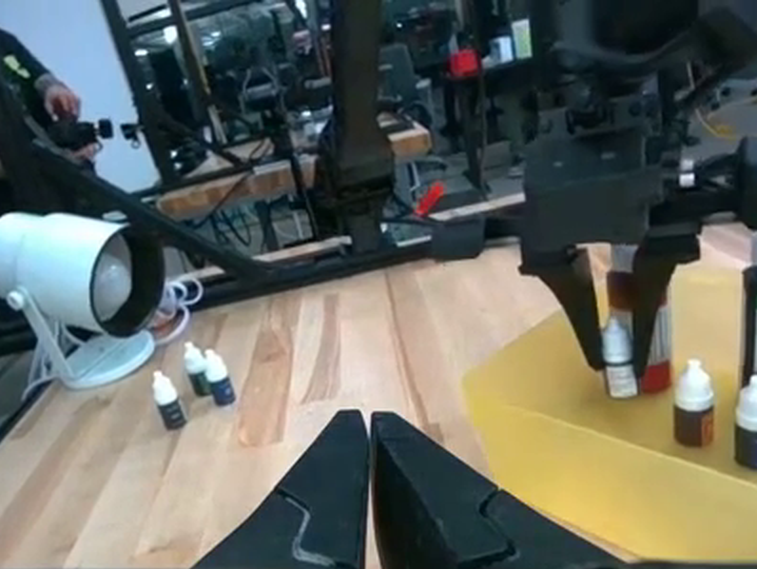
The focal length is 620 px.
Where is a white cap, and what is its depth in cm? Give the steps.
Location: (695, 391)
Edges: (693, 360), (693, 410)
Size in the image = 410 - 360 = 50 px
Physical size ~ 2.6 cm
Distance = focal length * physical size / size in the image = 620 * 2.6 / 50 = 32.2 cm
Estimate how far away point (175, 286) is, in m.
0.741
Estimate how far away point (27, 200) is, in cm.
70.0
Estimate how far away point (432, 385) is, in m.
0.466
